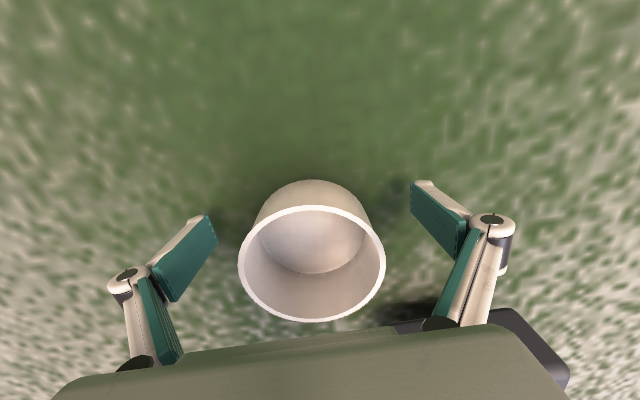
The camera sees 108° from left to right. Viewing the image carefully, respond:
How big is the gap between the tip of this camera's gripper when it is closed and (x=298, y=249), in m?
0.062

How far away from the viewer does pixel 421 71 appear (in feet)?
0.543

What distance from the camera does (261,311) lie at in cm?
25.5

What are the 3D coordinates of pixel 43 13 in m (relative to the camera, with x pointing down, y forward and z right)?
(-0.116, 0.147, -0.173)

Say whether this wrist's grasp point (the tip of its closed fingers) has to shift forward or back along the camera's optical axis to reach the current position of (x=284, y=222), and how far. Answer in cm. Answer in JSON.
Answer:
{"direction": "forward", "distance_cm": 3.6}

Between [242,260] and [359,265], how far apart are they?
0.329 feet

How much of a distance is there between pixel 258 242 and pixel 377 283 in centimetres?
10.4

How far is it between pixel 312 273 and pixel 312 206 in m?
0.110

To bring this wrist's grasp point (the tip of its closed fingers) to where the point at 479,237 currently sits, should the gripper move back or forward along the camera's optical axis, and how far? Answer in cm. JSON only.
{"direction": "back", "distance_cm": 6.9}

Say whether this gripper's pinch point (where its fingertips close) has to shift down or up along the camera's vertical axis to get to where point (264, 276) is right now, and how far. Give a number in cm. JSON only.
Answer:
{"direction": "down", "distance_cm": 5.4}

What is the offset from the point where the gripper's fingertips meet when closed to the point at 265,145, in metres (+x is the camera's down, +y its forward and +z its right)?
(-0.052, 0.012, -0.035)

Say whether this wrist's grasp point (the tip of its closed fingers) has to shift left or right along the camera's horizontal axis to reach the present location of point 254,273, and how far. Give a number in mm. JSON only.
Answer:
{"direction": "left", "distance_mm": 44}

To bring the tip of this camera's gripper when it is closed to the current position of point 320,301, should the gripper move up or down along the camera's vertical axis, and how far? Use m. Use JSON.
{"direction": "down", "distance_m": 0.077}

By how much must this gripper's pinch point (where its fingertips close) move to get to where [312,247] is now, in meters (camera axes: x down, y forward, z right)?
(0.035, 0.048, 0.000)

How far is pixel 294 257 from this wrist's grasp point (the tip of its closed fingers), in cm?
7.1

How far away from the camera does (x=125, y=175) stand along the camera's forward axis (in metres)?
0.191

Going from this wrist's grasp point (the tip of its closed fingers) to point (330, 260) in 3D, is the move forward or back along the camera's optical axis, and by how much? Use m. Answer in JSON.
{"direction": "forward", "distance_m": 0.054}

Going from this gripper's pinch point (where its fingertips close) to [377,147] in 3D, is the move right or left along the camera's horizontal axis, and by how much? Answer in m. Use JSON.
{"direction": "right", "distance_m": 0.053}

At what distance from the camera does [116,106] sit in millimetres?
170

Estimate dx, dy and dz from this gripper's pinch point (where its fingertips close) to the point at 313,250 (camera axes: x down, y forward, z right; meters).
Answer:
(0.038, 0.049, 0.001)
